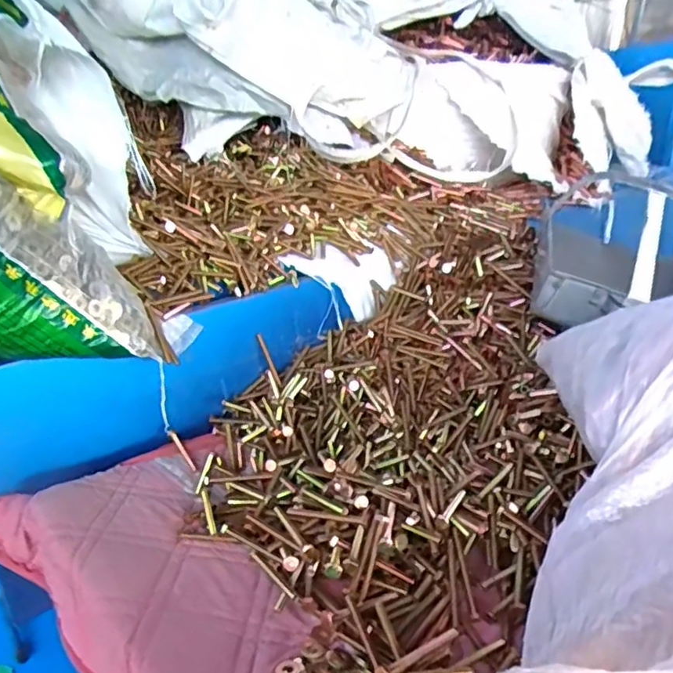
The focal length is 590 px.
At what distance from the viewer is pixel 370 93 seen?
145.3cm

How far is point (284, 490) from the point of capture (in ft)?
2.588

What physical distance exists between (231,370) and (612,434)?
580 mm

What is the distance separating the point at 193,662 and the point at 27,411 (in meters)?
0.459

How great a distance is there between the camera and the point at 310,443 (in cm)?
91.1

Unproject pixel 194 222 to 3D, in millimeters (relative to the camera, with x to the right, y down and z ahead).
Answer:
(-281, -221, 1154)

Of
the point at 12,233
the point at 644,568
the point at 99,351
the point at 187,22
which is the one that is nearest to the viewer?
the point at 644,568

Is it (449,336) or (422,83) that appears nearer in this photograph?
(449,336)

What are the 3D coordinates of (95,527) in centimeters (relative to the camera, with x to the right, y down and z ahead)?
(-30.3, 24.1, 69.6)

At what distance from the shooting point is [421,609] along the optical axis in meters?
0.626

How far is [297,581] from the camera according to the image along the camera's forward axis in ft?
2.113

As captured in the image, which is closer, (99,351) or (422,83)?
(99,351)

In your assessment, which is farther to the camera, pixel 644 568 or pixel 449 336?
pixel 449 336

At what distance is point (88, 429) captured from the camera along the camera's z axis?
33.40 inches

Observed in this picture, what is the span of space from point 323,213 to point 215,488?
2.163 ft

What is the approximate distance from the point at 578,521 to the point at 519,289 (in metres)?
0.617

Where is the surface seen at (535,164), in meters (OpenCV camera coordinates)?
(0.516, -0.444, 1.645)

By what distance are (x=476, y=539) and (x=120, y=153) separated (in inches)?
29.83

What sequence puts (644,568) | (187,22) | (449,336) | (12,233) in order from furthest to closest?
(187,22) → (449,336) → (12,233) → (644,568)

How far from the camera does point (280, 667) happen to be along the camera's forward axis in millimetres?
542

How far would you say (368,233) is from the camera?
1222mm

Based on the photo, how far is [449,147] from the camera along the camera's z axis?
5.155 ft

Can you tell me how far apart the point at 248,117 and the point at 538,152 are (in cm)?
79.4
